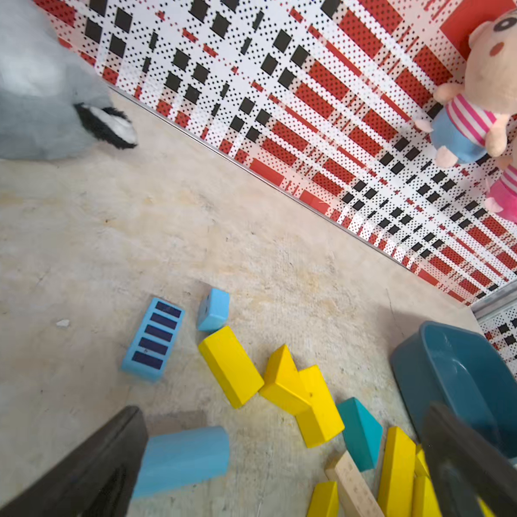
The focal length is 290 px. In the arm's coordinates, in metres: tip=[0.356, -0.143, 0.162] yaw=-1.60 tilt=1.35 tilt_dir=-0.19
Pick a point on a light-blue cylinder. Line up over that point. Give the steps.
Light-blue cylinder: at (181, 459)
Going straight down, the gripper lands at: (154, 495)
Offset right in the image ≈ 0.009 m
Offset up in the image ≈ 0.017 m
Image right, in the arm's axes = (cos(yaw), sin(yaw)) = (cos(-1.60), sin(-1.60)) = (-0.029, -1.000)
Image up, in the arm's axes = (-sin(yaw), cos(yaw)) = (1.000, -0.029)
Move = offset right × image right + offset up × image up = 0.009 × (-0.029, -1.000) + 0.017 × (1.000, -0.029) = (0.017, -0.009) m
Goal = tip + move = (0.356, -0.143) + (0.017, -0.009) = (0.373, -0.152) m
Distance to move = √(0.017² + (-0.009)²) = 0.019 m
Lined up already (within 0.02 m)? 0.019 < 0.02, so yes
